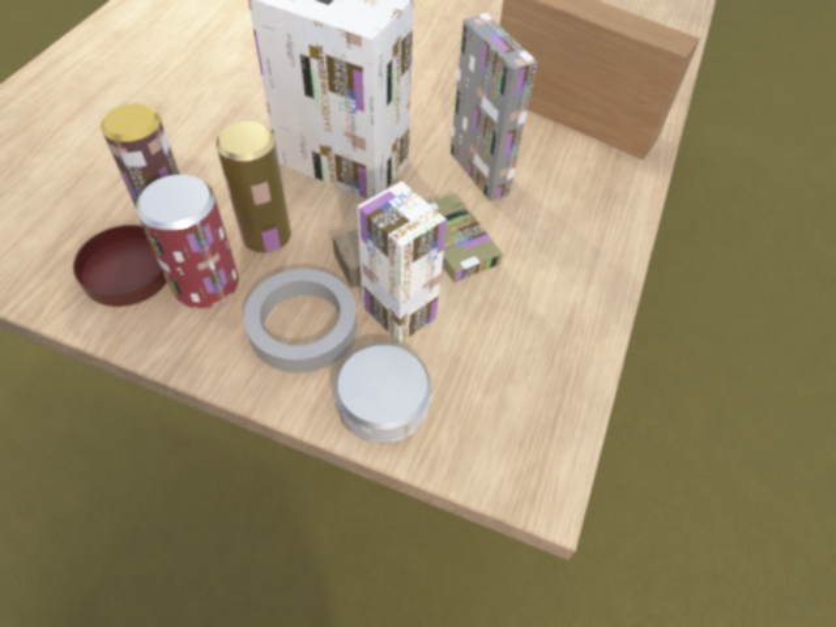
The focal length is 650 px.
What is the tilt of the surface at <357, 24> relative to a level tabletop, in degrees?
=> roughly 0°
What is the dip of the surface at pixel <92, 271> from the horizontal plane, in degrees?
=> roughly 1°
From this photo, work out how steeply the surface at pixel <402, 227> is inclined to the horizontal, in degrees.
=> roughly 0°
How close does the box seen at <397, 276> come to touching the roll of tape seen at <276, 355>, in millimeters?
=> roughly 10 millimetres
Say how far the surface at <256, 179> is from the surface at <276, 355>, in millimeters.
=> roughly 164 millimetres
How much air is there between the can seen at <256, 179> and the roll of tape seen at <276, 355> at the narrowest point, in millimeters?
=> roughly 47 millimetres
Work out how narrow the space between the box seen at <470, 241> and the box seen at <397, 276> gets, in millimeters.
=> roughly 44 millimetres
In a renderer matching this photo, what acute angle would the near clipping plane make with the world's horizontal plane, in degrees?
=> roughly 35°
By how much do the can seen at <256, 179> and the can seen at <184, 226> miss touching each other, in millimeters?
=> roughly 25 millimetres
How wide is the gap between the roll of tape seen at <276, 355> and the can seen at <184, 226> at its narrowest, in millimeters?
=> roughly 27 millimetres
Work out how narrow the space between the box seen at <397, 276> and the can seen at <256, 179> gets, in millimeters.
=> roughly 114 millimetres
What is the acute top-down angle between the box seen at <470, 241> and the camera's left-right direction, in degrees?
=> roughly 62°
